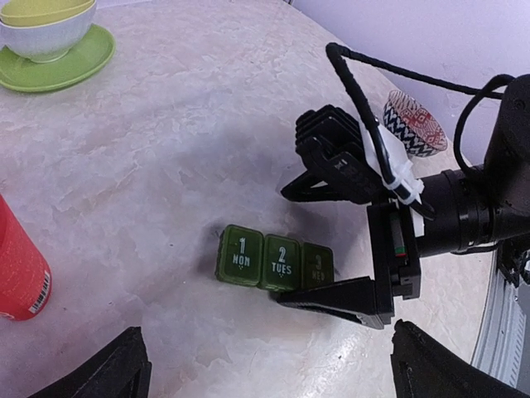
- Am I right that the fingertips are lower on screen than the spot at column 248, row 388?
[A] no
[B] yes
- [A]
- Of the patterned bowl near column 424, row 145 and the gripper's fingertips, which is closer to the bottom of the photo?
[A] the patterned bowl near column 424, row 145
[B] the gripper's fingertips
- [B]
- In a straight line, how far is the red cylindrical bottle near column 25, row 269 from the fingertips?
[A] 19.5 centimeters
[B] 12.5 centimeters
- [B]
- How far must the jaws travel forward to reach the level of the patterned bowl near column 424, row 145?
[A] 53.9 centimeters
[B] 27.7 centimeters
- [B]
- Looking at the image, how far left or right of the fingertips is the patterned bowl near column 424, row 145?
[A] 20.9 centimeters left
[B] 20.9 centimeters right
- [B]
